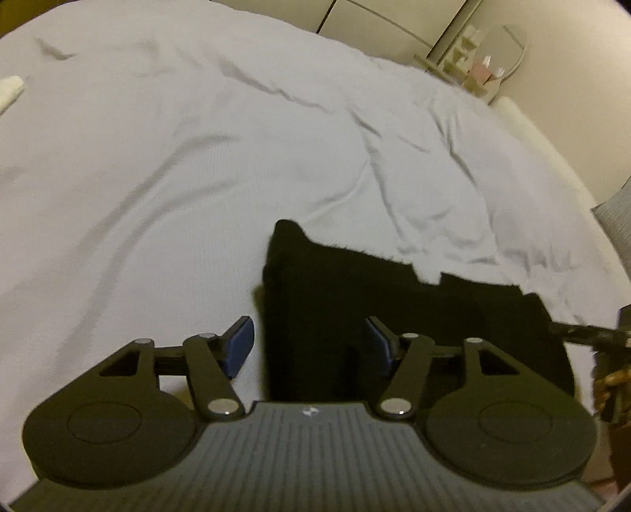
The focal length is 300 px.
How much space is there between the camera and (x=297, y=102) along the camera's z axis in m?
0.45

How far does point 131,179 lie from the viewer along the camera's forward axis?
0.21 m

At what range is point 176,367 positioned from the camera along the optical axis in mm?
84

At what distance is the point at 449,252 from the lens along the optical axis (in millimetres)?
409

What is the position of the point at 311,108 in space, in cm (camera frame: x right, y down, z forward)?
(0.2, -24.3, 45.5)

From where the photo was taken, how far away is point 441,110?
760mm

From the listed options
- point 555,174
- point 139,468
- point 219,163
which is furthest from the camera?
point 555,174

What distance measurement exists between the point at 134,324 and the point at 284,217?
168 millimetres

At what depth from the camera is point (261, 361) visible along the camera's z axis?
170 mm

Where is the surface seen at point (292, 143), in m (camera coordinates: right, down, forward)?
(-0.023, -0.142, 0.365)

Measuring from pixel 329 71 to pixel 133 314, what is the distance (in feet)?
2.22

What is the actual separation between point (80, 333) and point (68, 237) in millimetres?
73

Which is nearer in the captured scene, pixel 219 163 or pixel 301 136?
pixel 219 163

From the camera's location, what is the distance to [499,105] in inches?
51.68

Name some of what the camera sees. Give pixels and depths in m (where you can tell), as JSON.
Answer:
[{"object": "mirror", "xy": [493, 62]}, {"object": "black garment", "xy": [354, 299]}, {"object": "white bed sheet", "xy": [178, 157], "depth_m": 0.245}]

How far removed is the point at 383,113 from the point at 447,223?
1.017 ft

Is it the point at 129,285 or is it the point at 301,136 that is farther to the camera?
the point at 301,136

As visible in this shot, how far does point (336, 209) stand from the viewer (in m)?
0.33
